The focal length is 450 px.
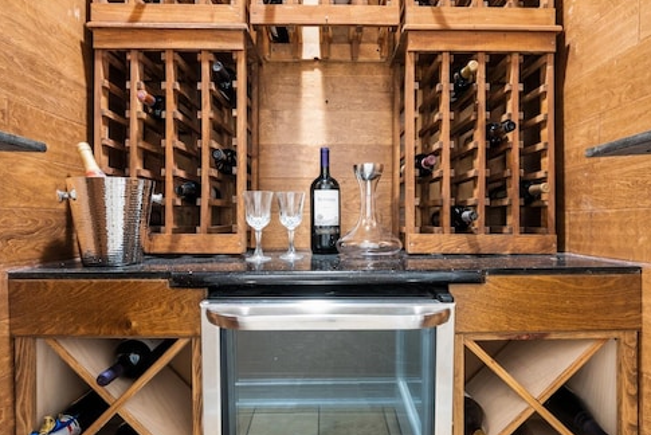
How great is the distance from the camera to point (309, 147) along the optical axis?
1511 mm

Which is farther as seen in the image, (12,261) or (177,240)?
(177,240)

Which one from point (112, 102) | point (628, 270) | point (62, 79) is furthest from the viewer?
point (112, 102)

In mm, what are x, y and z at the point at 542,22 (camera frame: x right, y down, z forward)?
(594, -531, 1230)

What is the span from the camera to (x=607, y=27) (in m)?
1.07

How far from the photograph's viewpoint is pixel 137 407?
943mm

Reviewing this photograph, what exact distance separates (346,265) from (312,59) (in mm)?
805

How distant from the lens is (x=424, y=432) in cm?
92

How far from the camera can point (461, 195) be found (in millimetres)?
1503

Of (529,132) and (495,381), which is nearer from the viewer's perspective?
(495,381)

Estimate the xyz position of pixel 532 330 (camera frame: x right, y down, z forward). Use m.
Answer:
(0.43, 0.24, 0.91)

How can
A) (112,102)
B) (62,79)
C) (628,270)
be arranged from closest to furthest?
(628,270) < (62,79) < (112,102)

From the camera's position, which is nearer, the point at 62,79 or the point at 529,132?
the point at 62,79

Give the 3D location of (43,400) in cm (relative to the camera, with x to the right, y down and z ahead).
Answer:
(-60, 39, 95)

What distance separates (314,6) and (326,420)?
1079 millimetres

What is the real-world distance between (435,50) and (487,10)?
0.56 feet

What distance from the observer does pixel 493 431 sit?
36.5 inches

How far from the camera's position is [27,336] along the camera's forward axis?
3.03ft

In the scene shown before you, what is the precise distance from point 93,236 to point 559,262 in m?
1.06

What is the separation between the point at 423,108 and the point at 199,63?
714 millimetres

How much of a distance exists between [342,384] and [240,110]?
776mm

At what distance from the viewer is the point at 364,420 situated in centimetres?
98

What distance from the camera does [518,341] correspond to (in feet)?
3.59
